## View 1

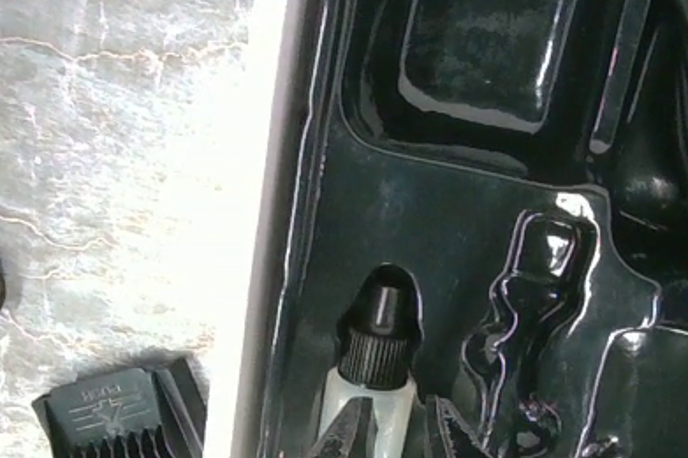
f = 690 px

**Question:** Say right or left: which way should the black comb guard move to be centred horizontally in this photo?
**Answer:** right

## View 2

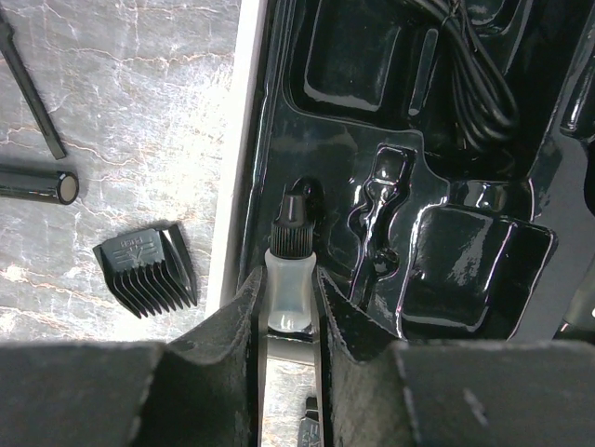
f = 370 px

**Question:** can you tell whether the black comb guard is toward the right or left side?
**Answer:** left

